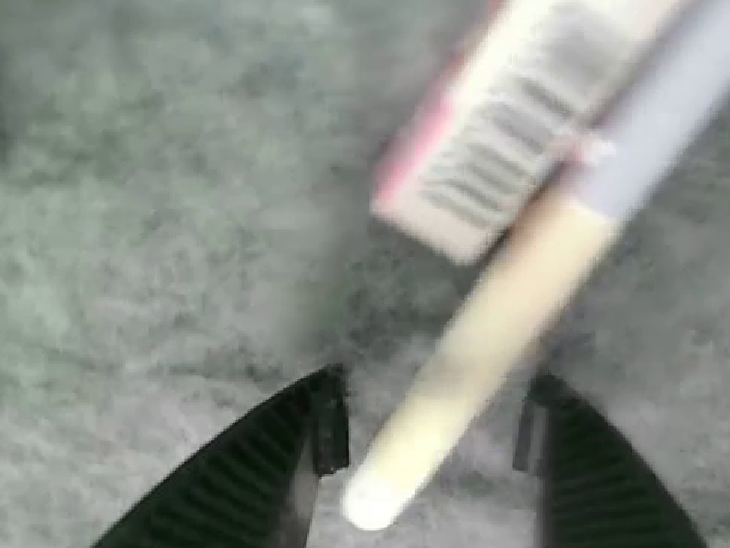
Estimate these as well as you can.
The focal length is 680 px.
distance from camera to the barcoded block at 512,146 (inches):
3.4
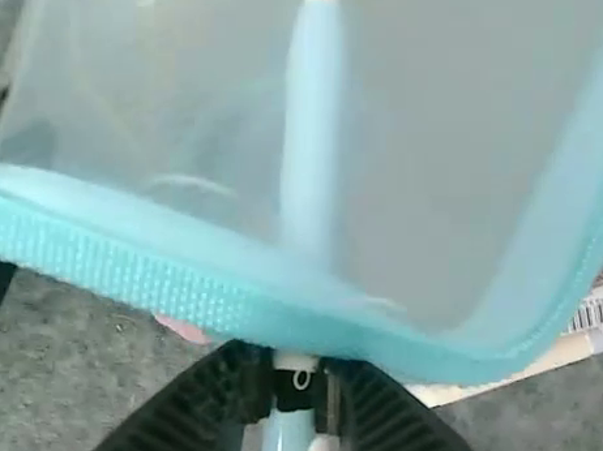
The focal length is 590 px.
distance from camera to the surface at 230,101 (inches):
6.0
